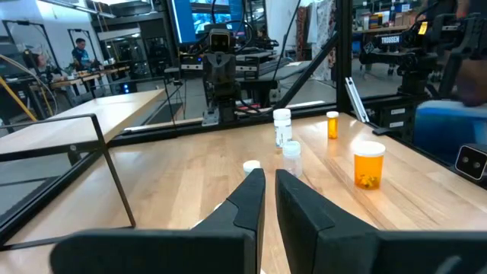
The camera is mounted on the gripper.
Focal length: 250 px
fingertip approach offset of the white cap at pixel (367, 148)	252 mm
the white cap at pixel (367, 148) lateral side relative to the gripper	Right
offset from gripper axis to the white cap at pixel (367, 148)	176 mm right and 85 mm down
